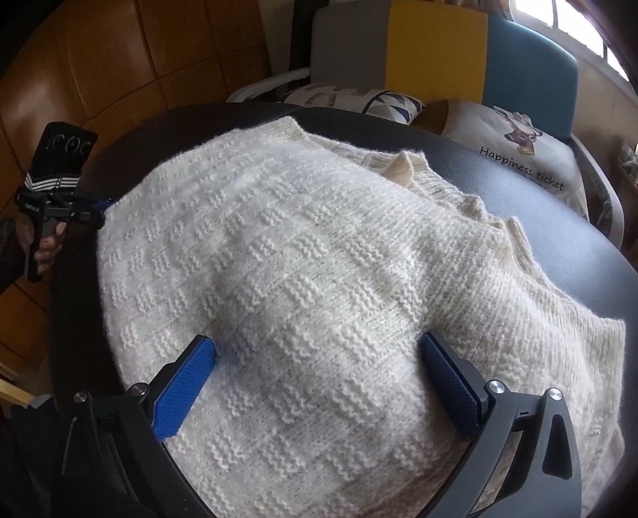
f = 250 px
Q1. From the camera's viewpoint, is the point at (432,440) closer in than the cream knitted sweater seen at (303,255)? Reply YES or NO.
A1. YES.

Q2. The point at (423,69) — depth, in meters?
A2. Approximately 0.611 m.

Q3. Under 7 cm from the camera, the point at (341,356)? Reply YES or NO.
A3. NO.

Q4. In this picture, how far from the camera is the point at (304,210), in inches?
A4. Approximately 5.6 in.

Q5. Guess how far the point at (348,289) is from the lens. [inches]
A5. Approximately 4.7 in.

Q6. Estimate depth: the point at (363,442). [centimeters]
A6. Approximately 8.1 cm.

